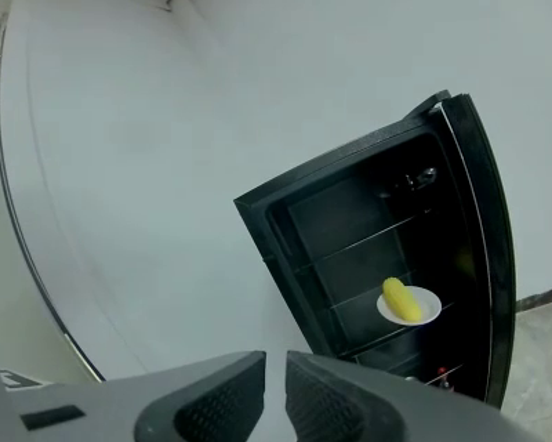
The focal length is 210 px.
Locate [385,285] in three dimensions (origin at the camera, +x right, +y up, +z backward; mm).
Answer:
(283, -159, -478)

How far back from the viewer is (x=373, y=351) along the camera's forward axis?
0.64 m

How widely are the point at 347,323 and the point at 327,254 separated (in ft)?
0.85

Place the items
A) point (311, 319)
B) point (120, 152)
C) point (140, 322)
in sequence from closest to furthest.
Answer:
point (311, 319)
point (140, 322)
point (120, 152)

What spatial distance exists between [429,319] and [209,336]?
616mm

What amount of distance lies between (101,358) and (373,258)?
82.3 centimetres

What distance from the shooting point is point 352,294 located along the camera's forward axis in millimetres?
629

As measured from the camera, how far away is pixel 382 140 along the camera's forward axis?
29.8cm

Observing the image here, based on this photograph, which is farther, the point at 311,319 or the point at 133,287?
the point at 133,287

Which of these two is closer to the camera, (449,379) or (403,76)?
(449,379)

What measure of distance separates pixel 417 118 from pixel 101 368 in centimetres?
86.0

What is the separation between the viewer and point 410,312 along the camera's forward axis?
0.36 meters

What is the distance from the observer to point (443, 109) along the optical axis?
25.4 cm

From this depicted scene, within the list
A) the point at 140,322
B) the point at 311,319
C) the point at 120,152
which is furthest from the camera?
the point at 120,152

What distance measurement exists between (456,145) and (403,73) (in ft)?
2.33

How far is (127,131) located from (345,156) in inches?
28.46

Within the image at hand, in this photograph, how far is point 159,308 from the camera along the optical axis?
520 mm

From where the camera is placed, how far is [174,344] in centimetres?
50.8

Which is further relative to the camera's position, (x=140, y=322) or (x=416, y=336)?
(x=416, y=336)

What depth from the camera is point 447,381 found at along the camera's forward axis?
382 mm

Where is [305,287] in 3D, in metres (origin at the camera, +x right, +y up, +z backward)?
(0.057, -0.127, -0.381)

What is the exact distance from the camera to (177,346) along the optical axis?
0.51 metres

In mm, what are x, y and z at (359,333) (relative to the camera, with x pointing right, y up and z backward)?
(297, -390, -634)
